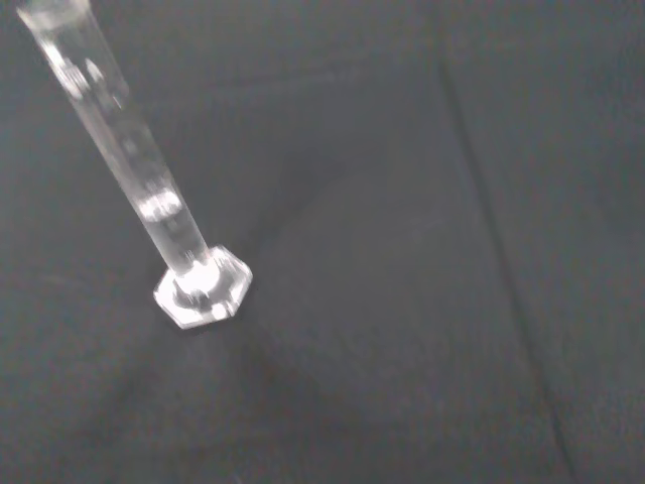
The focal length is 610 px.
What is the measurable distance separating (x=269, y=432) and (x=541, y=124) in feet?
0.954

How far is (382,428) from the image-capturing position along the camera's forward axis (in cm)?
31.3

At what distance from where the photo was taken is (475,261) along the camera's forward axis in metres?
0.374

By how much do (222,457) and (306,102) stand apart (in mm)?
307

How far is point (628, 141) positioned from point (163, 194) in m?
0.309

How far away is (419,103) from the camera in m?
0.491

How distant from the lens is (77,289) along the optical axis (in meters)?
0.416

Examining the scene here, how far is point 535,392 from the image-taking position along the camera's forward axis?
1.024 feet

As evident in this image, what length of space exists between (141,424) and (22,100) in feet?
1.323

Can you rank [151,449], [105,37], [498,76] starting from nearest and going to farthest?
[151,449], [498,76], [105,37]

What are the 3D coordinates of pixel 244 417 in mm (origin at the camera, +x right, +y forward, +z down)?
(-43, 330, 94)

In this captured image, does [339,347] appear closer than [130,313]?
Yes

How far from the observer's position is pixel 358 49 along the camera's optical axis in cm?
56.0

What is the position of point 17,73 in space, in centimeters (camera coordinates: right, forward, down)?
(-31.7, 64.1, -17.6)

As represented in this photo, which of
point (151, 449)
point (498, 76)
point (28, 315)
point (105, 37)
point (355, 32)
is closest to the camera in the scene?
point (151, 449)

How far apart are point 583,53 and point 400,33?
159 mm

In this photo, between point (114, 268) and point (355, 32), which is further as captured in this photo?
point (355, 32)

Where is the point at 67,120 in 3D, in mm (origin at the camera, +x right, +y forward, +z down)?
(-234, 562, -111)

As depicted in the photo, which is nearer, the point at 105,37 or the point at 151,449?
the point at 151,449

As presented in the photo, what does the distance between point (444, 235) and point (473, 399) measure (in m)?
0.115

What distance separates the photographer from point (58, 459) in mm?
333

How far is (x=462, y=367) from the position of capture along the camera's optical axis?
328 mm

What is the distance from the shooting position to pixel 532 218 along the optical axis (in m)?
0.390
